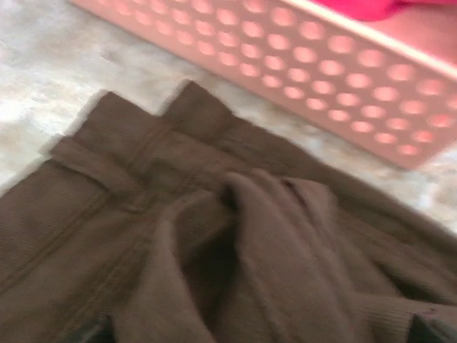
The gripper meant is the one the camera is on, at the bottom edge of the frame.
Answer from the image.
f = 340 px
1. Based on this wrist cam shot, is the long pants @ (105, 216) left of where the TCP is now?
Yep
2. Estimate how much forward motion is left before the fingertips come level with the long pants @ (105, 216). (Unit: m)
Roughly 0.069 m ahead of the tips.
